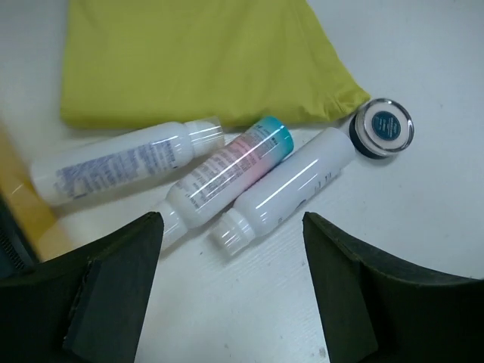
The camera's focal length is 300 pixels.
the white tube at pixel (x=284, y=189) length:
16.1 centimetres
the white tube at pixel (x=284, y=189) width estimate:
4.0 centimetres
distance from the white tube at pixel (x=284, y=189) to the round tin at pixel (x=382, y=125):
14.1 centimetres
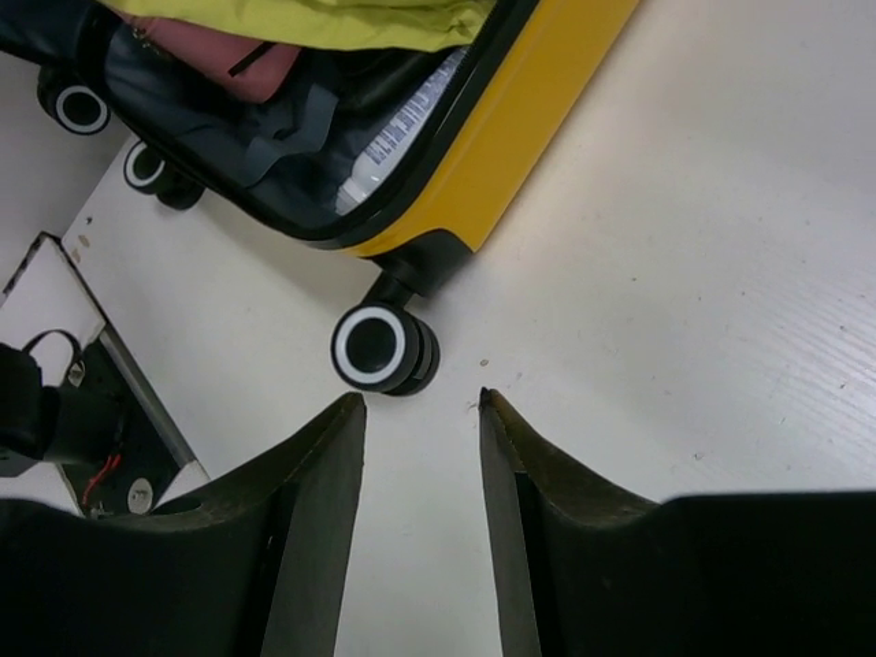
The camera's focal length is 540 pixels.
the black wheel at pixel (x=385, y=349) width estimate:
6.6 centimetres
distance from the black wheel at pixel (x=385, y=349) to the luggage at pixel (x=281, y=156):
14.2 centimetres
